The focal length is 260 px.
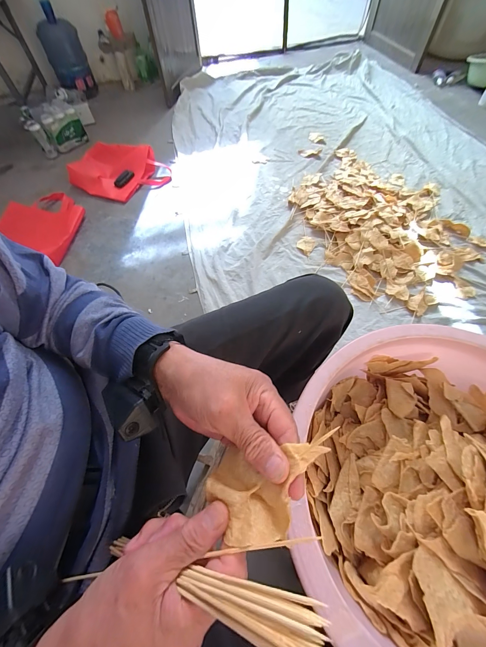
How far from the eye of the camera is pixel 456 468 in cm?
31.7

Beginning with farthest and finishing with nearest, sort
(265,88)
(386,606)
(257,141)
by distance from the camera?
1. (265,88)
2. (257,141)
3. (386,606)

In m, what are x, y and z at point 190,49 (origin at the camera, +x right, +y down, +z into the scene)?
(-0.330, -1.724, 1.658)

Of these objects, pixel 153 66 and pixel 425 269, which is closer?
pixel 425 269

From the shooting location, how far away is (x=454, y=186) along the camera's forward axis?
3.768 ft

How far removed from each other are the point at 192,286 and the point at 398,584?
0.880 metres

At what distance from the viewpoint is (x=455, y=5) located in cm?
163.6

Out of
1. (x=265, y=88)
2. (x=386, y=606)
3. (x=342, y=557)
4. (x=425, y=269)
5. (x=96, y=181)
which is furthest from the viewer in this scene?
(x=265, y=88)

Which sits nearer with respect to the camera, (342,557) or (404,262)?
(342,557)

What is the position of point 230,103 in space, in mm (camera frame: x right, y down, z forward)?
(-74, -1310, 1570)

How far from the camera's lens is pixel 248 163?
1.316 meters

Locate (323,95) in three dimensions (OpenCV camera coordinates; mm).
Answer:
(483, -1376, 1592)

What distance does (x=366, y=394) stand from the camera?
0.430 meters

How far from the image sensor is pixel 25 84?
1476 mm

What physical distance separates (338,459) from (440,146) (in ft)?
5.439

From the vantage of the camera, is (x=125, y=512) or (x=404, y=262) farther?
(x=404, y=262)

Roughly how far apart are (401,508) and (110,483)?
333 mm

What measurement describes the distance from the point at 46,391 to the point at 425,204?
1377 millimetres

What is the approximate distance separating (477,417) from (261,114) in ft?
5.747

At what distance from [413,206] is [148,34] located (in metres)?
1.543

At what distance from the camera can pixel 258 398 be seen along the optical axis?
215mm

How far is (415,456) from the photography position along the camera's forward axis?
0.341m

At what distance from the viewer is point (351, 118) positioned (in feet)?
4.864
